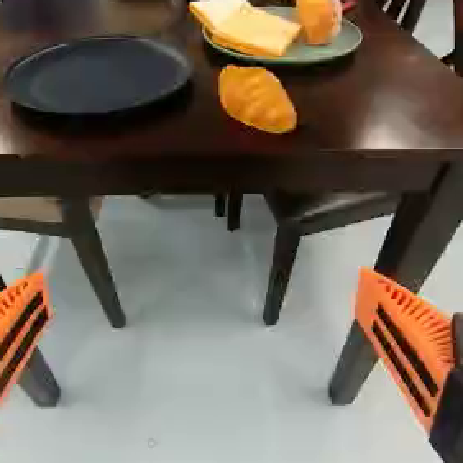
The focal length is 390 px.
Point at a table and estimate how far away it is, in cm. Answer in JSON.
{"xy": [409, 114], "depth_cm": 47.2}
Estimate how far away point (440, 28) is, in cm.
262.8
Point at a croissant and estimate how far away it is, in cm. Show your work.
Position in the image: (255, 99)
Edge pixels: (218, 95), (293, 104)
Span in the image = √((293 - 218)² + (104 - 95)²) = 76 px
True span ≈ 8.9 cm
Distance = focal length × true span / span in the image = 390 × 8.9 / 76 = 45.7 cm
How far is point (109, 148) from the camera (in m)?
0.419
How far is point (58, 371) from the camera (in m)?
0.953
